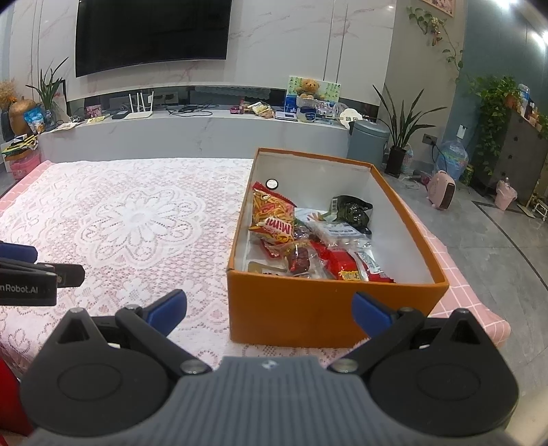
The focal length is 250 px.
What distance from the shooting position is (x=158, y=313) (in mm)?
97

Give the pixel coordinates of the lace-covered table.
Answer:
(137,220)

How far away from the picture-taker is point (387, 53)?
1.433 m

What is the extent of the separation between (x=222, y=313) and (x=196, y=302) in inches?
1.41

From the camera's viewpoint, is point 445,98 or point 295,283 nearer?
point 295,283

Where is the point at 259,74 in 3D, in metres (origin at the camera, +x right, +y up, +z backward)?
(-0.077, 1.093, -1.548)

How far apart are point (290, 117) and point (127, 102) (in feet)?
4.013

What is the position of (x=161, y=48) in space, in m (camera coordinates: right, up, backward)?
(-0.733, 1.216, -1.273)

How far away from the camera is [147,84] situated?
1496 millimetres

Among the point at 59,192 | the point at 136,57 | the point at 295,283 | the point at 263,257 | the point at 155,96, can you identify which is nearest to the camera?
the point at 295,283

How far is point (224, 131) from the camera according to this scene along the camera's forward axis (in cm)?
154.4

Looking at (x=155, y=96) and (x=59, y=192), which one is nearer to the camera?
(x=59, y=192)

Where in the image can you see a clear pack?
(339, 233)

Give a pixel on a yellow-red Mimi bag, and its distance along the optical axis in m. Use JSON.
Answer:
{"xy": [274, 220], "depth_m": 0.348}

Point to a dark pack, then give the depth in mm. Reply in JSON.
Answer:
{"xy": [353, 209], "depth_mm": 418}

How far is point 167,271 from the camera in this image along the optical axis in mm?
331

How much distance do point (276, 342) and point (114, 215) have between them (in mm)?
372

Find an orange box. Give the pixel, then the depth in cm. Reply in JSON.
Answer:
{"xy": [308, 309], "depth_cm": 21.5}

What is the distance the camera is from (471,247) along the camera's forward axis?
1.166 m

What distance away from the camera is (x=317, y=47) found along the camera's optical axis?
143.0cm

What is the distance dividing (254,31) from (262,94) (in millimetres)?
496

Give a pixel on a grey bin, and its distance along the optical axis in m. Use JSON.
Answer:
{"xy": [370, 137], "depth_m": 1.395}

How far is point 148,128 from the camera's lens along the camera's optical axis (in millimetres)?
1469
